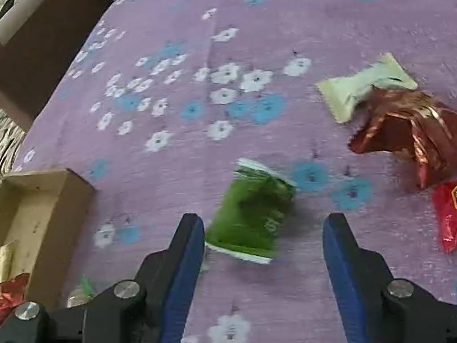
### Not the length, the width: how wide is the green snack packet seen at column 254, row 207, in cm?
3.4 cm.

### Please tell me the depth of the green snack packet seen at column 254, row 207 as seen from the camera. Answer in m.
0.178 m.

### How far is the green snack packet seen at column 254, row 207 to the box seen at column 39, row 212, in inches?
11.9 in.

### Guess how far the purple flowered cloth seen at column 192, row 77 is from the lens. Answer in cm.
31.8 cm.

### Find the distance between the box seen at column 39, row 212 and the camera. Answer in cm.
33.1 cm.

